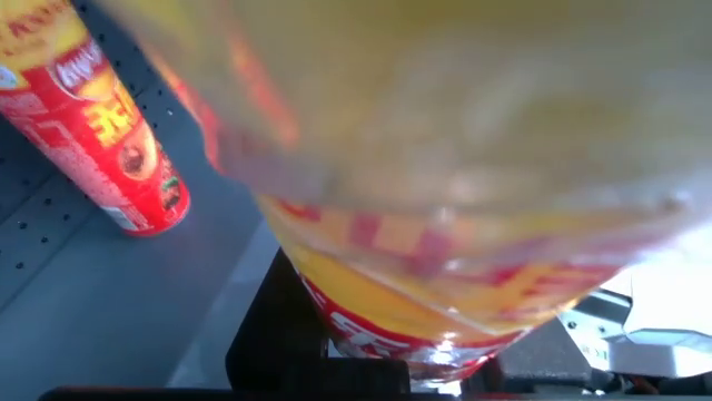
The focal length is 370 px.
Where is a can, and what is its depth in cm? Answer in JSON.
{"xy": [68, 105], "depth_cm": 22.9}
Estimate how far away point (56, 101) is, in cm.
22.4
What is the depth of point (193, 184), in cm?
37.8
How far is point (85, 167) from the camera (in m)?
0.260
